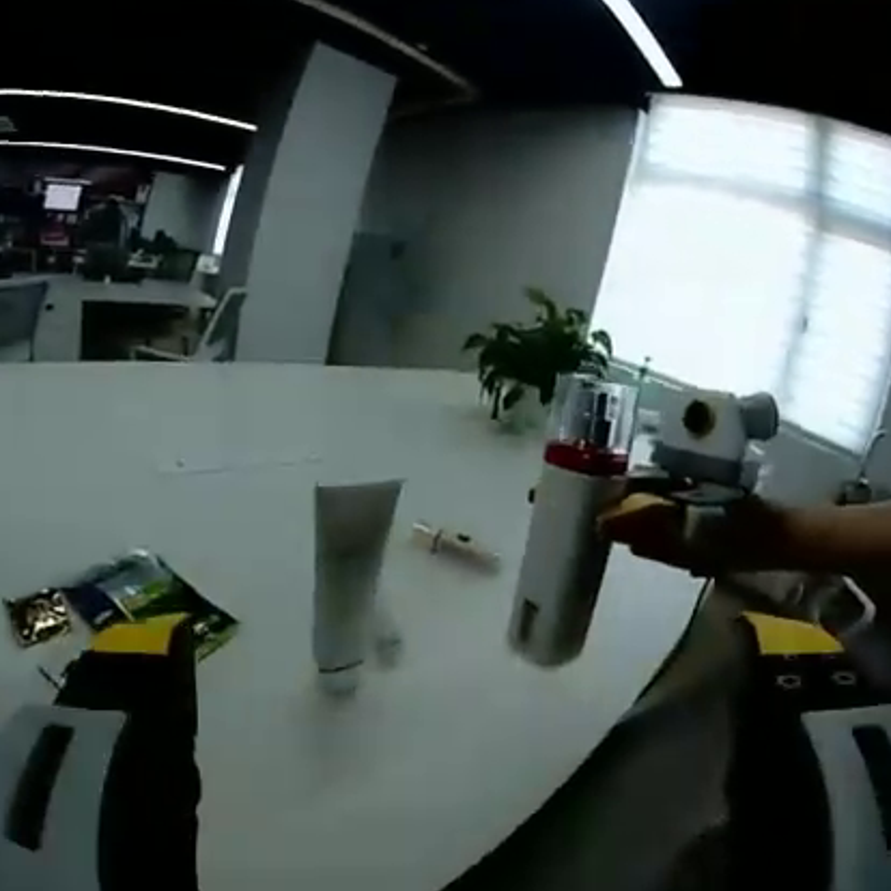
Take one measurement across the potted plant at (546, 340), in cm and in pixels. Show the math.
Physical size ≈ 34.0 cm
Edges: (478, 379), (587, 318)
Size in the image = √((587 - 478)² + (379 - 318)²) = 125 px
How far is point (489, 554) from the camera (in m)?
0.523
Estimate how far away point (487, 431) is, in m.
1.107
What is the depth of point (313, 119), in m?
2.416
